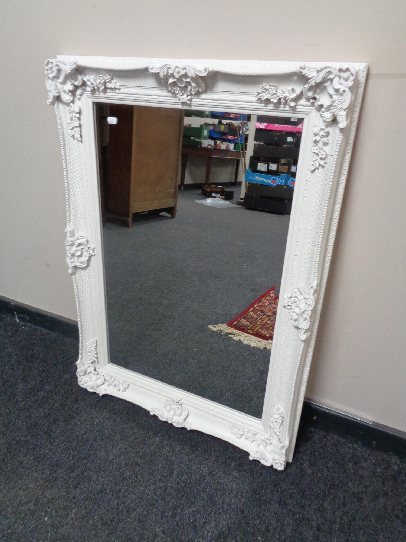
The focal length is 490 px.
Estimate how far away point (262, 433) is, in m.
1.380
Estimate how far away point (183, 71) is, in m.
1.193
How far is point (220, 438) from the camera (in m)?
1.431
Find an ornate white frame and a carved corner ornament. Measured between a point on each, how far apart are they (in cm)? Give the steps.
Ornate white frame: pixel (305, 225), depth ≈ 119.2 cm
Carved corner ornament: pixel (317, 91), depth ≈ 111.2 cm
Gap in the image plane ≈ 29.4 cm
Depth gap = 119.2 - 111.2 = 8.0 cm
Total distance = sqrt(gap in the image plane^2 + depth gap^2) = sqrt(29.4^2 + 8.0^2) = 30.5 cm
